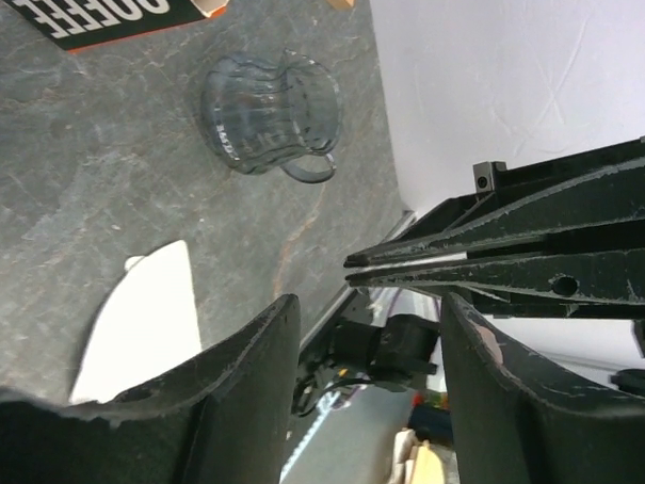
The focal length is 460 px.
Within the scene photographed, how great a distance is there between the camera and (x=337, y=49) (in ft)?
1.891

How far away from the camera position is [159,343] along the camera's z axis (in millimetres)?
394

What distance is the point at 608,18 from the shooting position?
0.526 meters

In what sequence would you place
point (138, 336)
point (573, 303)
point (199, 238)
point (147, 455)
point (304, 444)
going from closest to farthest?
point (147, 455) → point (573, 303) → point (138, 336) → point (199, 238) → point (304, 444)

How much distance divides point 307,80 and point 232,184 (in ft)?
0.407

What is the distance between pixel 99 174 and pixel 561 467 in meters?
0.352

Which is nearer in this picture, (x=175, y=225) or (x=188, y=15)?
(x=188, y=15)

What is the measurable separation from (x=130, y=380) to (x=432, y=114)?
0.547 metres

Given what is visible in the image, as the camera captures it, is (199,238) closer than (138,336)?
No

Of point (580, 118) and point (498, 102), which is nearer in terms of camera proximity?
point (580, 118)

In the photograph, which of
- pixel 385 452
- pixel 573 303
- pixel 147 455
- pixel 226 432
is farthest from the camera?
pixel 385 452

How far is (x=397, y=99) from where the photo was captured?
2.342 feet

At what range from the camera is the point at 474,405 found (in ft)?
0.287

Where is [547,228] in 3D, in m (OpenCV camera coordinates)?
(0.084, -0.005, 0.163)

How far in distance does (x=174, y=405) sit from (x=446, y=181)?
726 mm

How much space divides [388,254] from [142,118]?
0.877ft

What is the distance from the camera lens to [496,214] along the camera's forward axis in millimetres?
172

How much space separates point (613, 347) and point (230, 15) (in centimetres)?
73.0

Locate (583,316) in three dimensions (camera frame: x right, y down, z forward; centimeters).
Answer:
(11.1, 3.2, 18.5)

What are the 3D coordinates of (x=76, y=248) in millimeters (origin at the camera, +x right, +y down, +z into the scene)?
(-166, 5, 333)

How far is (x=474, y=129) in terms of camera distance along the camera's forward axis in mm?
676

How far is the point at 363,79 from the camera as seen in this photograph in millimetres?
637

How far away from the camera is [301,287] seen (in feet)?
1.807
